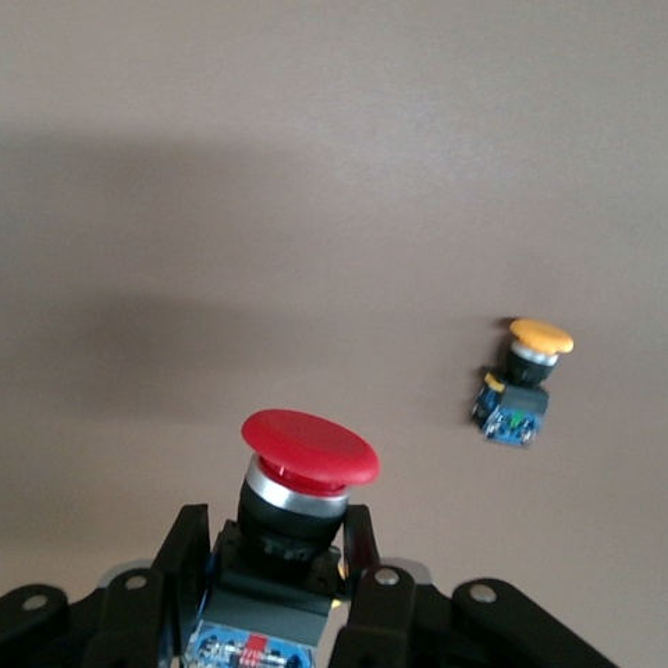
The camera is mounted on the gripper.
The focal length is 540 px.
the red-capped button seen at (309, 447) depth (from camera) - 14.5 cm
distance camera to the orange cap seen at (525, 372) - 32.9 cm
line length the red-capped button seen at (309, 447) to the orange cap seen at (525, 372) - 22.6 cm
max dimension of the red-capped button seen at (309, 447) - 3.8 cm
